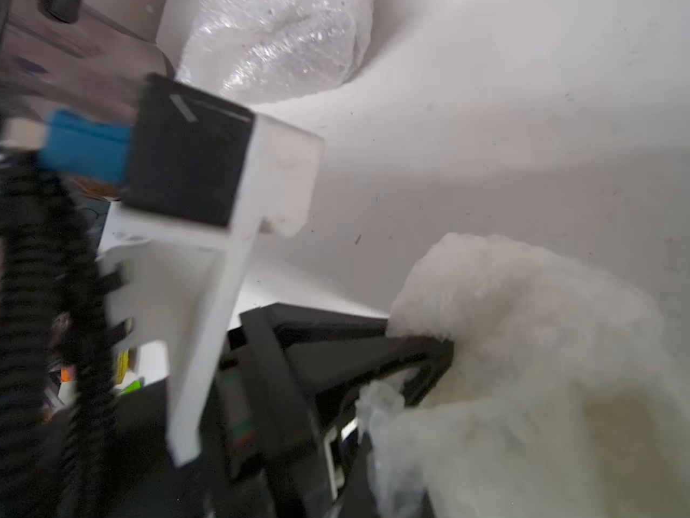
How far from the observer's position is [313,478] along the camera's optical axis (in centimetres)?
10.3

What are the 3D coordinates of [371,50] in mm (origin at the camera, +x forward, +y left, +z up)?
(290, -23, 162)

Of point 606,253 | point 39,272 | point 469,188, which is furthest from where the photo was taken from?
point 469,188

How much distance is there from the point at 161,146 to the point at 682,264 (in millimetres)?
218

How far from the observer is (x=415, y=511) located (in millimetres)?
68

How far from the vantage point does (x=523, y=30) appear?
8.48 inches

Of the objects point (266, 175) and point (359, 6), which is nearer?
point (266, 175)

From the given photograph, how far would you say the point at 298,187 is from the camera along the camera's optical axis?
102 mm

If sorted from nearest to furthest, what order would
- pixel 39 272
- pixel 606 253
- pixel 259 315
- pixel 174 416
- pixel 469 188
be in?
pixel 39 272, pixel 174 416, pixel 259 315, pixel 606 253, pixel 469 188

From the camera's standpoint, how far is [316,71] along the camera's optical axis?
10.30 inches

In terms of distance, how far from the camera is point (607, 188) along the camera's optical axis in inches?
7.07

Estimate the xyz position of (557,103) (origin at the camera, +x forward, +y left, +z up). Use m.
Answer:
(0.198, -0.127, 0.087)

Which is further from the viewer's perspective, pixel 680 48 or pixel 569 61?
pixel 569 61

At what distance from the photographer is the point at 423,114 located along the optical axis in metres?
0.253

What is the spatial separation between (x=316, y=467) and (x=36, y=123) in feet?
0.334

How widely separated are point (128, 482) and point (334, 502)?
0.057 m

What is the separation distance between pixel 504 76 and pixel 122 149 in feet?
0.722

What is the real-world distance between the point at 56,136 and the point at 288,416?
8.5 centimetres

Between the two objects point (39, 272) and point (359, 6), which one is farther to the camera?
point (359, 6)

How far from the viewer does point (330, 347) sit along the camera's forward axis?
0.140m

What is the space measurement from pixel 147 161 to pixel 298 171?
0.035m

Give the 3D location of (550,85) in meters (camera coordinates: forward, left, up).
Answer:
(0.202, -0.126, 0.099)

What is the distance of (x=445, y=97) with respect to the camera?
0.244 metres
